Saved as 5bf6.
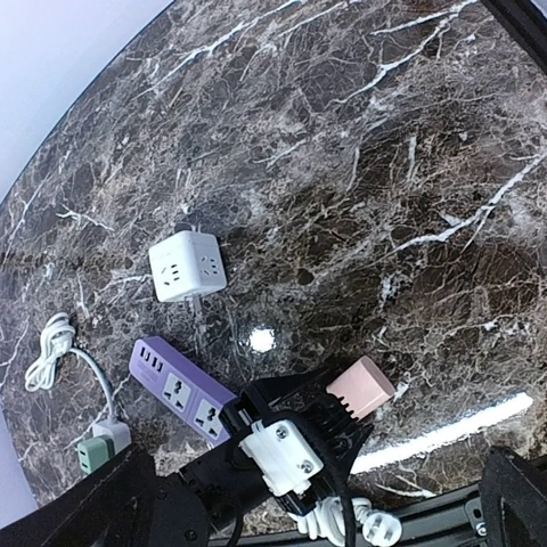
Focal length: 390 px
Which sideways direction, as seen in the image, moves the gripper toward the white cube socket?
left
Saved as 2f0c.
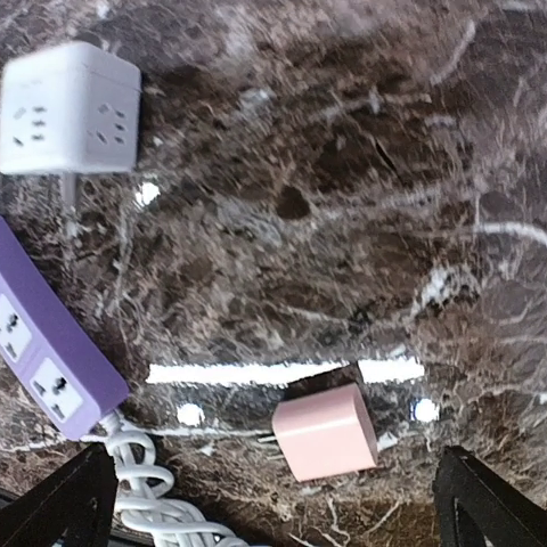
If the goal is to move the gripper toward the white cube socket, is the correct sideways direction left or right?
left
